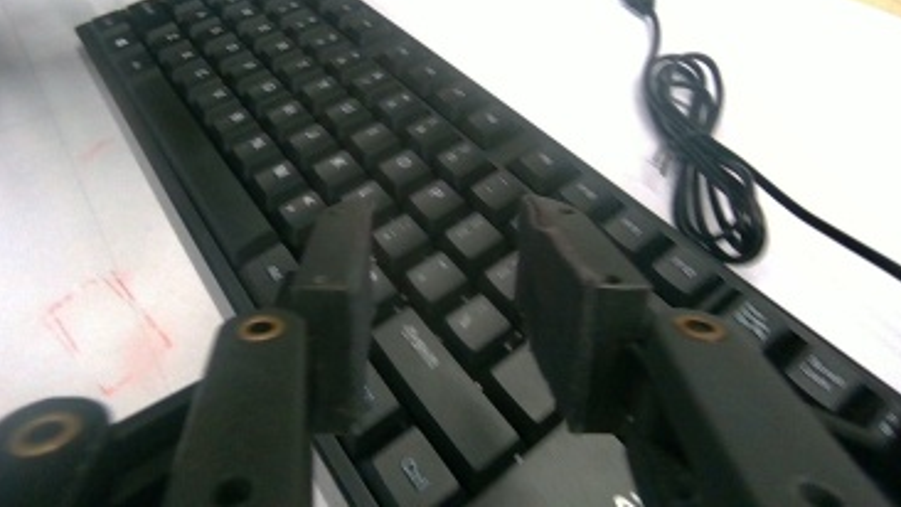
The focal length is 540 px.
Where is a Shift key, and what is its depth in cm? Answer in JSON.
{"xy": [468, 431], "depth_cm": 13.2}
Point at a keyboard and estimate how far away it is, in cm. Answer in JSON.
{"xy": [299, 111], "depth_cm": 21.3}
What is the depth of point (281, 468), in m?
0.049
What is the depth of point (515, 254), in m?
0.164
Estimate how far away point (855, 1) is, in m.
0.302
